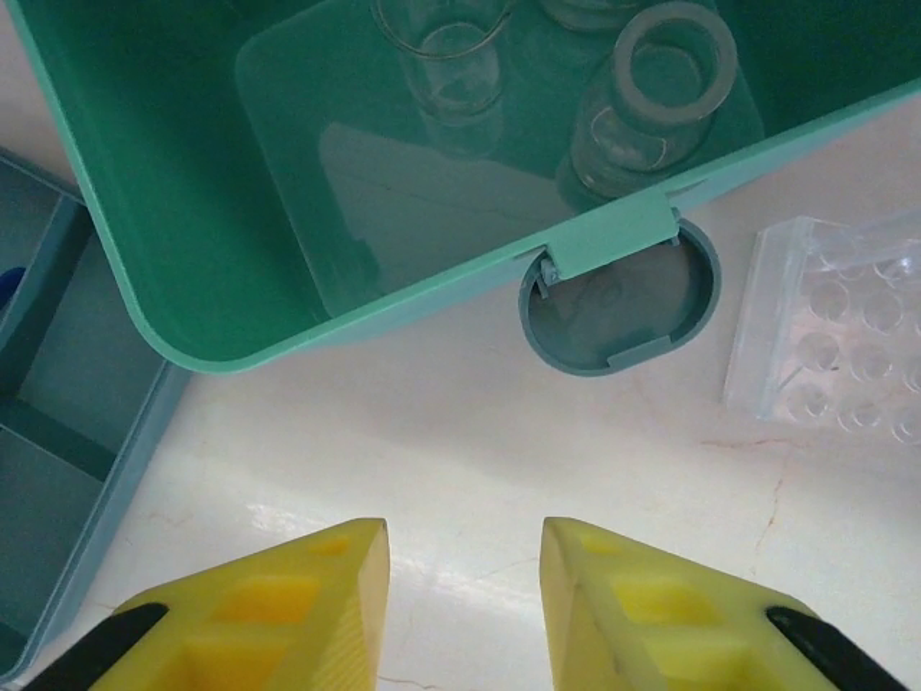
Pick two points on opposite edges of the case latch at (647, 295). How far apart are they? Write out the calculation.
True span ≈ 4.8 cm
Endpoints: (524, 328), (718, 277)
Span in pixels = sqrt((718 - 524)^2 + (328 - 277)^2) = 201 px
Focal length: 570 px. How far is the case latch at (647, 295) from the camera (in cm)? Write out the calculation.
Depth = focal length * true span / span in pixels = 570 * 4.8 / 201 = 13.6 cm
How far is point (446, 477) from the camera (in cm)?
25.3
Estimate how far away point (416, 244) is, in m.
0.247
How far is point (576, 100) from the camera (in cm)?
23.8
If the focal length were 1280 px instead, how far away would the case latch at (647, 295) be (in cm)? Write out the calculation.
Depth = focal length * true span / span in pixels = 1280 * 4.8 / 201 = 30.6 cm
